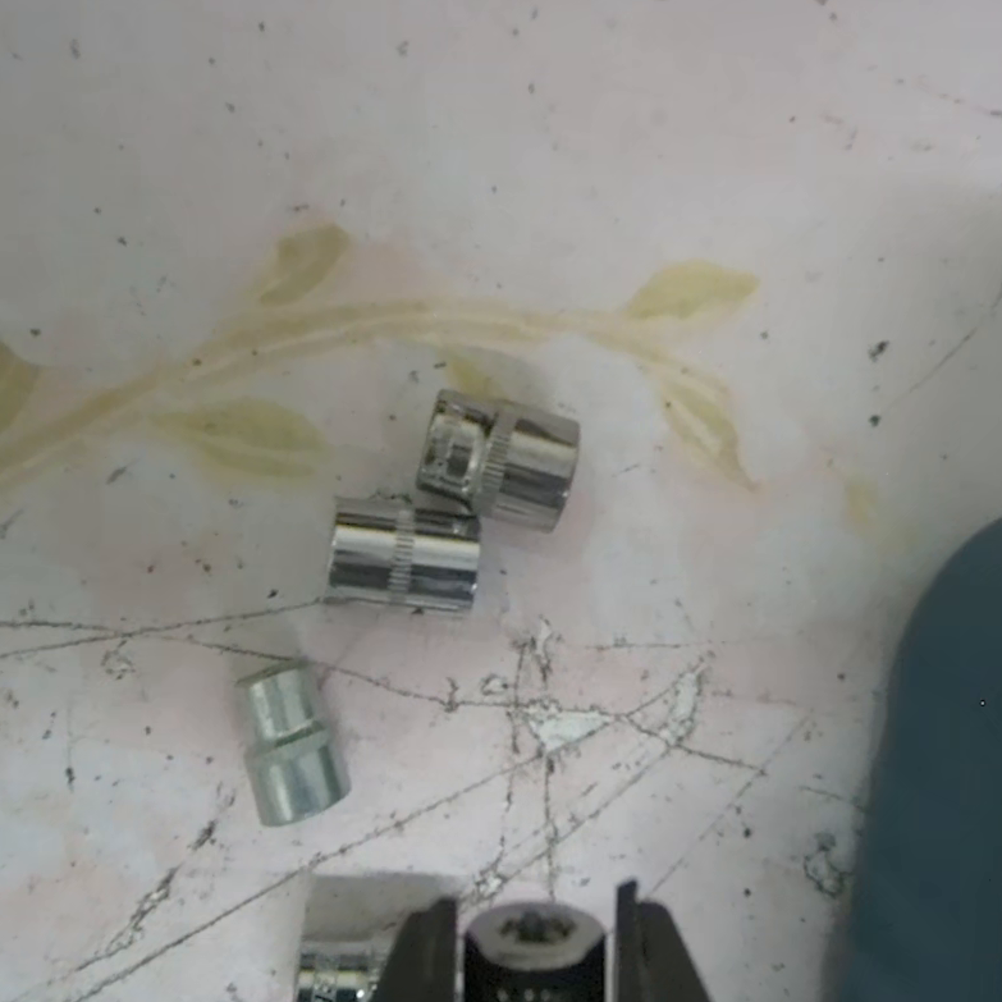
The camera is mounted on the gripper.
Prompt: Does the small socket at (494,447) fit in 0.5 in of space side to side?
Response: no

